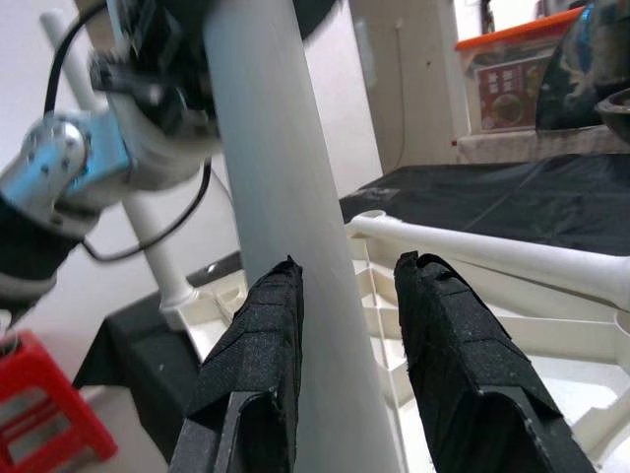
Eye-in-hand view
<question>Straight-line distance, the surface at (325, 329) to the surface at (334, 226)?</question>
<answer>Straight line: 3.4 cm.</answer>
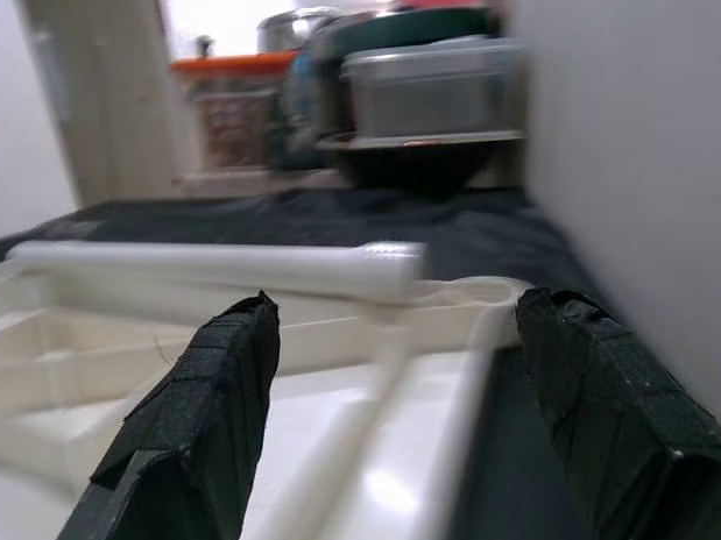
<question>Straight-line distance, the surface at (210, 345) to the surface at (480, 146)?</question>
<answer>Straight line: 83.9 cm.</answer>
